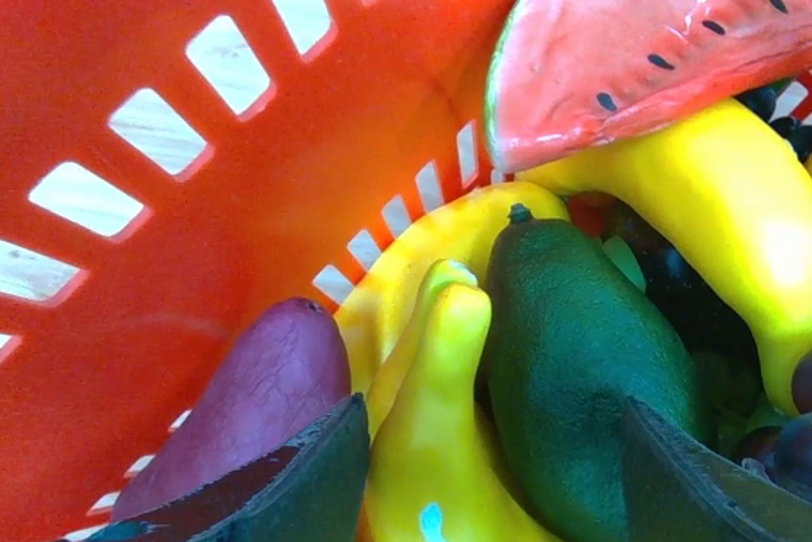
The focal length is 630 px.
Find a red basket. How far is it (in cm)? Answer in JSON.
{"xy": [46, 275], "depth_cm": 10.3}
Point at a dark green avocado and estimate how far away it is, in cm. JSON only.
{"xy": [571, 377], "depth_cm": 15.0}
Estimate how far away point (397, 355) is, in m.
0.150
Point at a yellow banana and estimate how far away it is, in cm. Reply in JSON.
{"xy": [447, 478], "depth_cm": 13.9}
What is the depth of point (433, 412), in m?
0.138
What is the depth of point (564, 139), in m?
0.144
